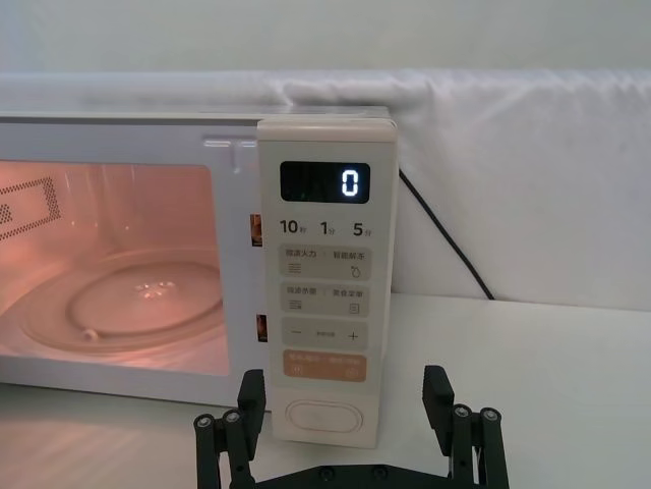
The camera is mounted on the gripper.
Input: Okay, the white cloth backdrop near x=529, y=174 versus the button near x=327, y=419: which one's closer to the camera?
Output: the button
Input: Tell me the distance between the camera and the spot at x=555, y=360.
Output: 0.428 m
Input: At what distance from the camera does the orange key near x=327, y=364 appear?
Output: 0.274 m
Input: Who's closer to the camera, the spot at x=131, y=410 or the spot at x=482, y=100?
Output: the spot at x=131, y=410
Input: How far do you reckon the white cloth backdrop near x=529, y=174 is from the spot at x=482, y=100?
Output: 0.106 m
